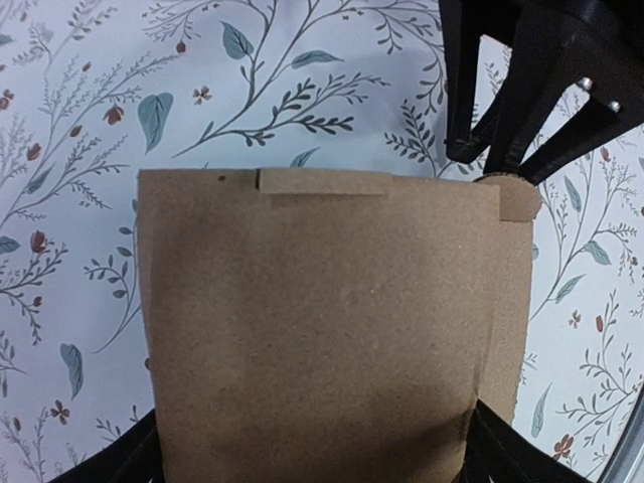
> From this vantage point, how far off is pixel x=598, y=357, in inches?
6.1 in
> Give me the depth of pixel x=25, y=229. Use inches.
5.4 in
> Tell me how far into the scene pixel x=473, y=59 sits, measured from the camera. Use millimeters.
115 mm
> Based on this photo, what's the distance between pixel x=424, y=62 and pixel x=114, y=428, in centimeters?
25.2 cm
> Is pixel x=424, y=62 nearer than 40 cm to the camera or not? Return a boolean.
true
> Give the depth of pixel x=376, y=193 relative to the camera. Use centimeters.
7.3 cm
